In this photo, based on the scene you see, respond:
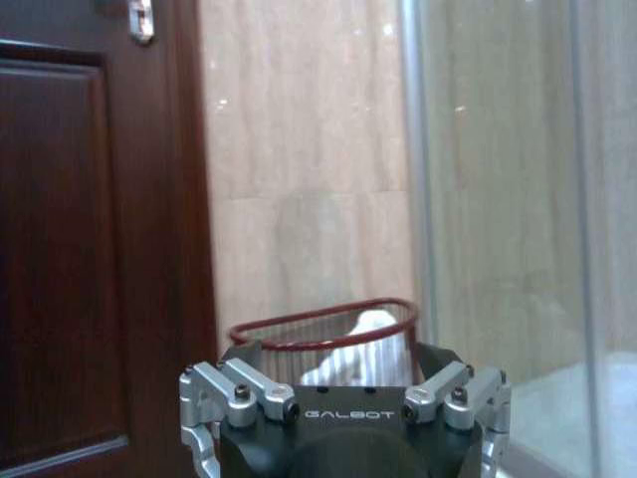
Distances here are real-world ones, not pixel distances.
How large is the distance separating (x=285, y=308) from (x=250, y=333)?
9.0 centimetres

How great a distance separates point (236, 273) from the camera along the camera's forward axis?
68.3cm

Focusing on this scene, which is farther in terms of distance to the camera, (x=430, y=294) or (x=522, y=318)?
(x=430, y=294)

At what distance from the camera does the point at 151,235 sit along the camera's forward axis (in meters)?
0.720

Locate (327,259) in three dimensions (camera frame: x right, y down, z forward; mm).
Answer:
(7, 27, 754)

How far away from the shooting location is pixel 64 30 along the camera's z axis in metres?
0.669

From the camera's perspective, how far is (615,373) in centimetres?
48.0

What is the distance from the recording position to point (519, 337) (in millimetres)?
610

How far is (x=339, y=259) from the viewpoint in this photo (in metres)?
0.764

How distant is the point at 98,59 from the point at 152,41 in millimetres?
114

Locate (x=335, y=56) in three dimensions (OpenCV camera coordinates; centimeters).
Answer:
(2.6, -33.9, 78.2)

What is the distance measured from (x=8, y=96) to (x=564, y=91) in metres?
1.013

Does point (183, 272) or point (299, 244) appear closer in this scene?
point (183, 272)

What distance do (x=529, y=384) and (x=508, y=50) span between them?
467mm

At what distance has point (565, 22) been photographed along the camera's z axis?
51.1 cm

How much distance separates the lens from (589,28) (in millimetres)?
490
